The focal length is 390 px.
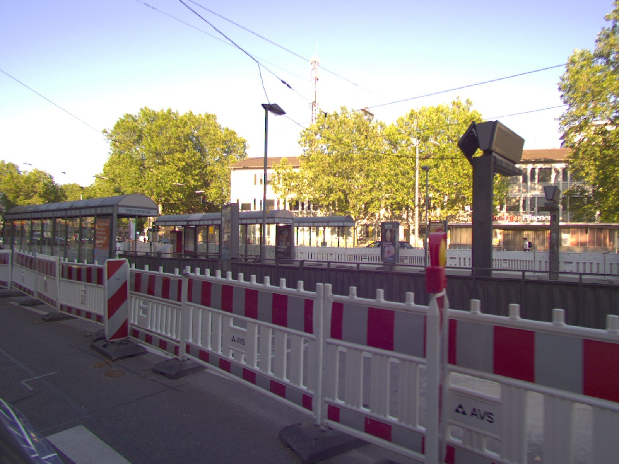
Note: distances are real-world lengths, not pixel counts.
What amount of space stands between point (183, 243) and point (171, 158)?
35472 millimetres

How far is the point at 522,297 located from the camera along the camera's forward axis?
218 inches

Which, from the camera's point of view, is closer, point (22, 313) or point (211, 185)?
point (22, 313)

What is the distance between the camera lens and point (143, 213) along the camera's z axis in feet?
47.4

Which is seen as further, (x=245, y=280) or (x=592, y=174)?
(x=592, y=174)

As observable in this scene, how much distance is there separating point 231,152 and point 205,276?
6329 cm

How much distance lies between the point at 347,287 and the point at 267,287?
217 cm

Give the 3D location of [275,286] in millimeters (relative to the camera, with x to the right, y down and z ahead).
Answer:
(-758, 1173, 8589)

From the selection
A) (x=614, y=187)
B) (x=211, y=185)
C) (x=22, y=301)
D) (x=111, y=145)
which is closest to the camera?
(x=22, y=301)

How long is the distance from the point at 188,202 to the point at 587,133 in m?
54.3

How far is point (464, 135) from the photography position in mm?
6347

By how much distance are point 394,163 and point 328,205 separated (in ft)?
31.7

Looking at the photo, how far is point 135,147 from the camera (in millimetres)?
63334

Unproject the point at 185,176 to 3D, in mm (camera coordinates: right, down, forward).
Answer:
(-20285, -8828, 63890)

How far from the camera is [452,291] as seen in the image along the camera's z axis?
6189 mm

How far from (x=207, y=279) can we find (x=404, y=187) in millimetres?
35323

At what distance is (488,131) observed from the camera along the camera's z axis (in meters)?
6.16

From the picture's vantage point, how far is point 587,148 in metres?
26.3

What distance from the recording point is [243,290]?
363 inches

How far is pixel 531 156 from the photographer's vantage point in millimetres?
50906

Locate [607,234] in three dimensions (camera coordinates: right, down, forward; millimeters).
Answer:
(23109, 148, 29075)

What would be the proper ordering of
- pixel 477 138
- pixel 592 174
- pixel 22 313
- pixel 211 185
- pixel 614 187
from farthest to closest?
pixel 211 185 → pixel 614 187 → pixel 592 174 → pixel 22 313 → pixel 477 138

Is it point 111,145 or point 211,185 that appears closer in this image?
point 111,145
